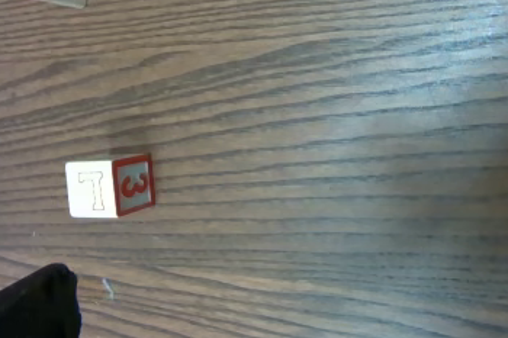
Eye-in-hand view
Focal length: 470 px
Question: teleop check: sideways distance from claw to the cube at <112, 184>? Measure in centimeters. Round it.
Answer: Left 11 centimeters

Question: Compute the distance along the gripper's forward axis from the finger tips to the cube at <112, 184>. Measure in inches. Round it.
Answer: About 5 inches

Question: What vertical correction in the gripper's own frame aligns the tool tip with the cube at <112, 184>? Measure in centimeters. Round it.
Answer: Down 6 centimeters

